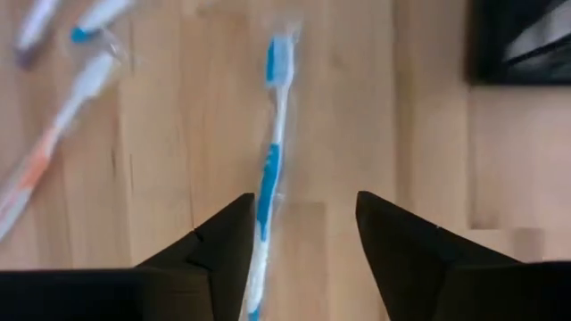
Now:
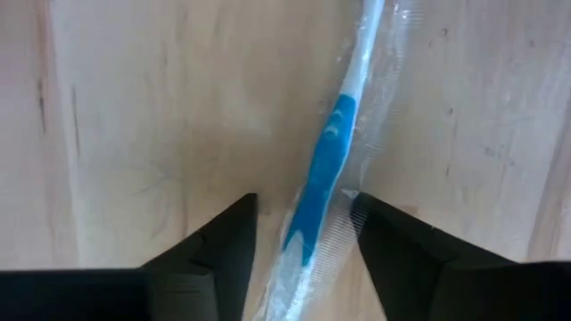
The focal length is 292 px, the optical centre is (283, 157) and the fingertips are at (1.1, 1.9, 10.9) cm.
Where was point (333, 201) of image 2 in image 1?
[274, 201]
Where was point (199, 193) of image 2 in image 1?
[200, 205]
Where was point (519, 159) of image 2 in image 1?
[368, 162]
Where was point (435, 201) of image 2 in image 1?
[334, 195]
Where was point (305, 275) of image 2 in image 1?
[264, 246]
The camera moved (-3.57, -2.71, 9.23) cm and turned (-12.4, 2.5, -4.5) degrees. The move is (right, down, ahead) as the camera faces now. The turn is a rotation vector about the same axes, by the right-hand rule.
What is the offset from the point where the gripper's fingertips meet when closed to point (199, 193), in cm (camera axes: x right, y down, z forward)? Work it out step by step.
Same point in image 1: (200, 205)
Lens distortion: small
With the camera's turn undone = (200, 205) rotated by (12.4, -2.5, 4.5) degrees = (186, 134)
Shift in y = 134 − 193 = -59 px
Pixels from centre = 134 − 157 = -23 px
Depth = (focal length × move down − pixels from centre × move ahead) / shift = (292 × (-2.71) − (-23) × 9.23) / (-59) = (-791.32 − (-212.29)) / (-59) = -579.03 / (-59) = 9.8 cm
Right of the camera = (x − centre x) × depth / focal length = (199 − 283) × 9.8 / 292 = -2.8 cm
Down from the camera = (y − centre y) × depth / focal length = (193 − 157) × 9.8 / 292 = 1.2 cm
From the fingertips = (right, down, depth) − fingertips = (-2.8, 1.2, 9.8) − (1.1, 1.9, 10.9) = (-3.9, -0.7, -1.1) cm
Would the fingertips close on that exact spot? maybe
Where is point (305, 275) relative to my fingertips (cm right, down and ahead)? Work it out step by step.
Same point in image 1: (264, 246)
Lens distortion: small
With the camera's turn undone = (264, 246) rotated by (12.4, -2.5, 4.5) degrees = (248, 178)
Shift in y = 178 − 275 = -97 px
Pixels from centre = 178 − 157 = 21 px
Depth = (focal length × move down − pixels from centre × move ahead) / shift = (292 × (-2.71) − 21 × 9.23) / (-97) = (-791.32 − 193.83) / (-97) = -985.15 / (-97) = 10.2 cm
Right of the camera = (x − centre x) × depth / focal length = (305 − 283) × 10.2 / 292 = 0.8 cm
Down from the camera = (y − centre y) × depth / focal length = (275 − 157) × 10.2 / 292 = 4.1 cm
From the fingertips = (right, down, depth) − fingertips = (0.8, 4.1, 10.2) − (1.1, 1.9, 10.9) = (-0.3, 2.2, -0.7) cm
Would the fingertips close on that exact spot? no
